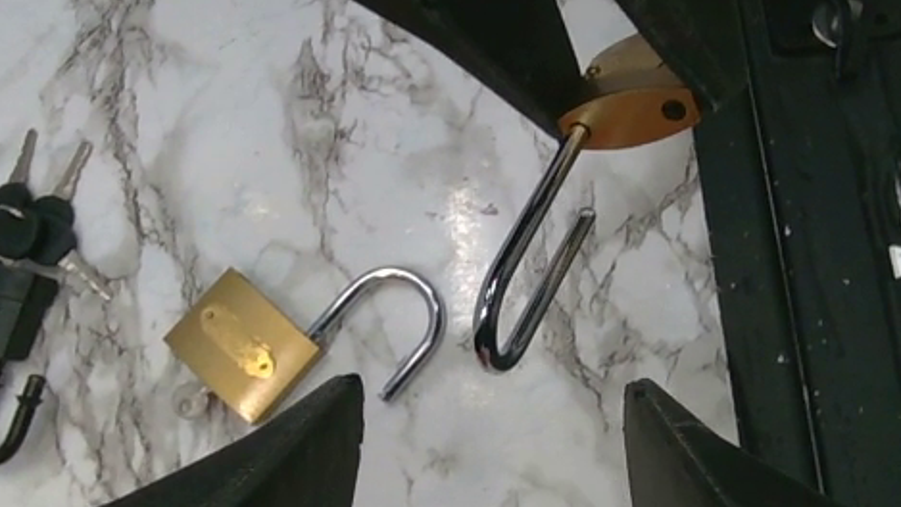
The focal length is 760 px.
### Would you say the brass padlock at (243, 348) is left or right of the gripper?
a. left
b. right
a

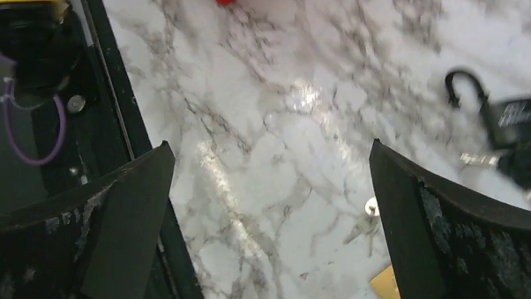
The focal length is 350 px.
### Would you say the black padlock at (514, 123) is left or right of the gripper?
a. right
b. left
a

